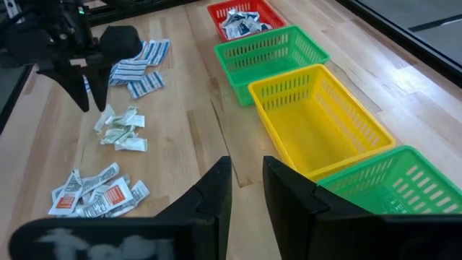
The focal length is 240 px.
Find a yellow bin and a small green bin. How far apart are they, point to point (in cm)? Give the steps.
Yellow bin: at (326, 133), depth ≈ 32.2 cm
Small green bin: at (263, 55), depth ≈ 42.2 cm
Difference in the image plane ≈ 15.6 cm
Depth difference = 42.2 - 32.2 = 10.0 cm
Total distance = sqrt(difference in the image plane^2 + depth difference^2) = sqrt(15.6^2 + 10.0^2) = 18.5 cm
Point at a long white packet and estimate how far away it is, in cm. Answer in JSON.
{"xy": [118, 196], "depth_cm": 28.9}
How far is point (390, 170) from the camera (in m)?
0.25
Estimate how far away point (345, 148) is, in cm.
30.2
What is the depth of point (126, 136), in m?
0.35
